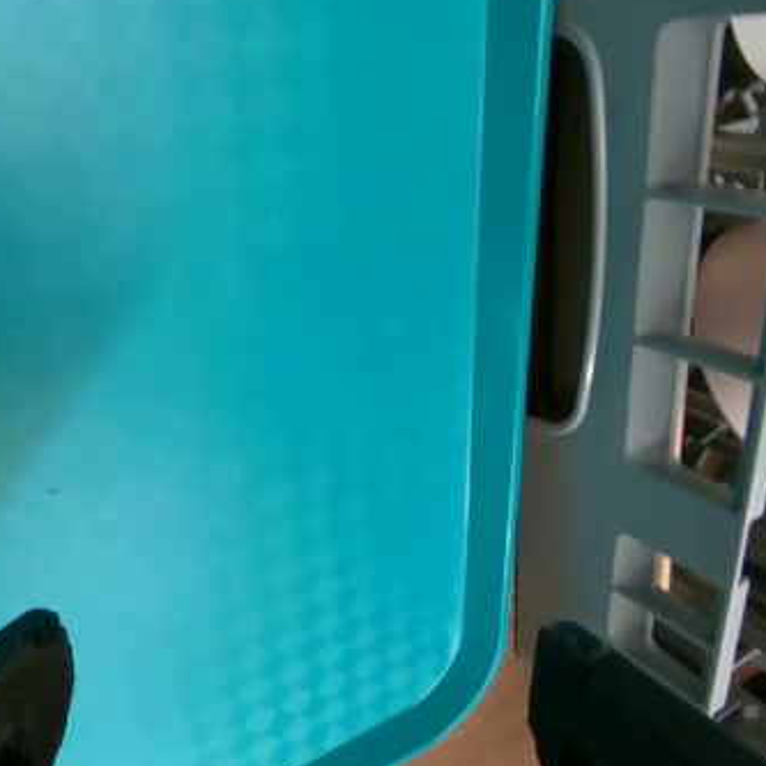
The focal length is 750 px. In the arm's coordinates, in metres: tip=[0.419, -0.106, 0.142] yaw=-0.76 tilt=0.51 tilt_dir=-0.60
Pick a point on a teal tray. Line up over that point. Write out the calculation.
Teal tray: pixel (54, 240)
Where the gripper would land: (53, 335)
Error right in the image ≈ 0.003 m
Error up in the image ≈ 0.028 m
Image right, in the arm's axes = (cos(yaw), sin(yaw)) = (cos(-0.76), sin(-0.76)) = (0.725, -0.689)
Image up, in the arm's axes = (-sin(yaw), cos(yaw)) = (0.689, 0.725)
Move = error right * image right + error up * image up = 0.003 * (0.725, -0.689) + 0.028 * (0.689, 0.725) = (0.021, 0.018) m
New position = tip + move = (0.419, -0.106) + (0.021, 0.018) = (0.440, -0.088) m
Distance to move = sqrt(0.021^2 + 0.018^2) = 0.028 m
Already lined up (within 0.02 m)? 0.028 >= 0.02, so no
